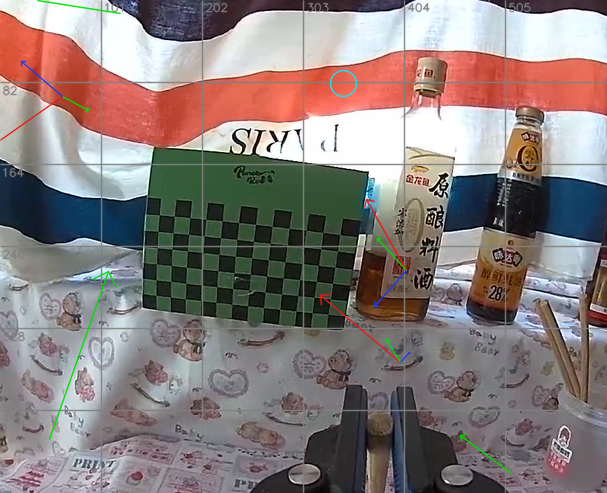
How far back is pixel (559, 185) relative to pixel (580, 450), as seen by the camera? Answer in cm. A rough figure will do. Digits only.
8
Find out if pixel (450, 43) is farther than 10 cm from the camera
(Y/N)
Y
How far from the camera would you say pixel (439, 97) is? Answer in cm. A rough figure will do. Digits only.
35
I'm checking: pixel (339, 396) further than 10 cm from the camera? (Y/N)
Y
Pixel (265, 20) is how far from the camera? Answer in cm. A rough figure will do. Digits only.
33
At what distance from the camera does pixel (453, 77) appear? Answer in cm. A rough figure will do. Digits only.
37
